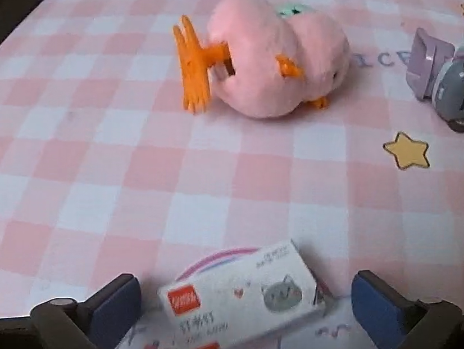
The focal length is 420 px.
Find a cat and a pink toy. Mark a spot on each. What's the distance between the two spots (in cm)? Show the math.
Cat: pixel (282, 296), depth ≈ 14.3 cm
Pink toy: pixel (269, 63), depth ≈ 18.1 cm
Gap in the image plane ≈ 9.2 cm
Depth gap = 18.1 − 14.3 = 3.8 cm
Distance = √(gap in the image plane² + depth gap²) = √(9.2² + 3.8²) = 10.0 cm
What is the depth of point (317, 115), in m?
0.220
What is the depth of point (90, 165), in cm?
20.0
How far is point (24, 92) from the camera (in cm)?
23.8
